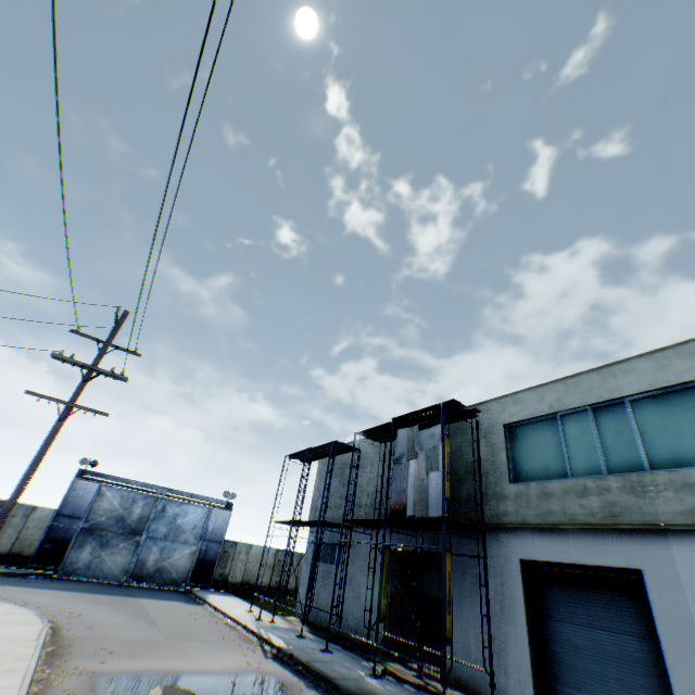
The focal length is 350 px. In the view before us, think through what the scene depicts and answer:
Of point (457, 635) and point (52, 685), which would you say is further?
point (457, 635)

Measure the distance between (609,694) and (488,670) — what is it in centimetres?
303

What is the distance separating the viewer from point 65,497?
23.8 metres

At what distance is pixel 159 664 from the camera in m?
9.98

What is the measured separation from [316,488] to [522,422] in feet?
52.3

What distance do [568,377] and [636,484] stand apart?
13.4 feet

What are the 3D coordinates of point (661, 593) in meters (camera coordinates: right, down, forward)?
(8.01, 6.27, 8.85)

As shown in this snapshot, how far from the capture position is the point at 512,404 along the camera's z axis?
1446 centimetres

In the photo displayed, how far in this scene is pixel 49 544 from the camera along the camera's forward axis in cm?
2255

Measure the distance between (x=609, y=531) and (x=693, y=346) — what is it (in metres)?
5.96

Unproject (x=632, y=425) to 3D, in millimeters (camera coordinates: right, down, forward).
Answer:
(8882, 2419, 10828)

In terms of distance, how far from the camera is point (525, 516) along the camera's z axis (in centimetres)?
1223

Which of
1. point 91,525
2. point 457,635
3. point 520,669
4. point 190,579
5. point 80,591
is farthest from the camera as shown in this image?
point 190,579

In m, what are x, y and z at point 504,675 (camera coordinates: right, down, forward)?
(4.94, 10.35, 10.95)

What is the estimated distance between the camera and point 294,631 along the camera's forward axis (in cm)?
1634

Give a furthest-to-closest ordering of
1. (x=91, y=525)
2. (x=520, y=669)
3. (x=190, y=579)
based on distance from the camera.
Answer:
1. (x=190, y=579)
2. (x=91, y=525)
3. (x=520, y=669)

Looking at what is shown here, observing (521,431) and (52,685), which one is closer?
(52,685)

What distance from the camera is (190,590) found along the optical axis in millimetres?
24359

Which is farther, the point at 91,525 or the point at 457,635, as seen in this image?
the point at 91,525

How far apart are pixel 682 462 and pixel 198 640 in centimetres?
1714

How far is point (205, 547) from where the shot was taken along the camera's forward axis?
27.3m

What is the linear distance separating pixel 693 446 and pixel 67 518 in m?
32.8

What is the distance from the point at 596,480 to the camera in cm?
1088
